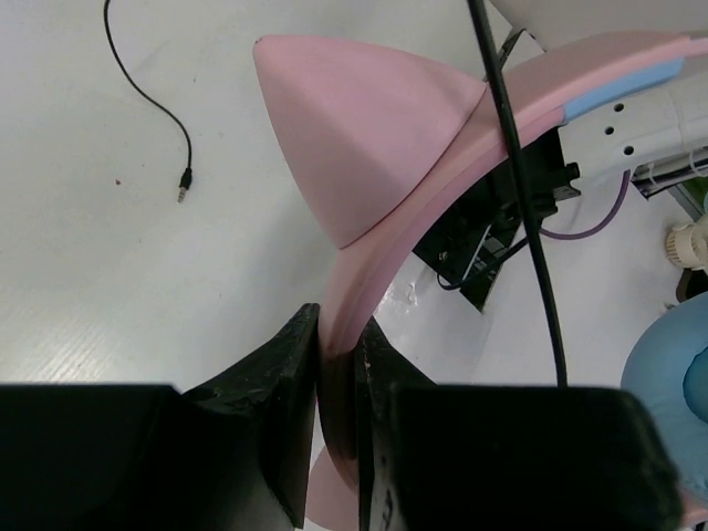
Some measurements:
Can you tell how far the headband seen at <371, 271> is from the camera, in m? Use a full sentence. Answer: The scene depth at the headband seen at <371, 271> is 0.101 meters.
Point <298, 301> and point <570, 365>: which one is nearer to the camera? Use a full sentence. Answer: For point <298, 301> versus point <570, 365>, closer to the camera is point <298, 301>.
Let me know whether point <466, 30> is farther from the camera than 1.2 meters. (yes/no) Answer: no
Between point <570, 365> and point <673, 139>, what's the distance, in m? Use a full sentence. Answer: Going straight from point <570, 365> to point <673, 139> covers 0.309 meters.
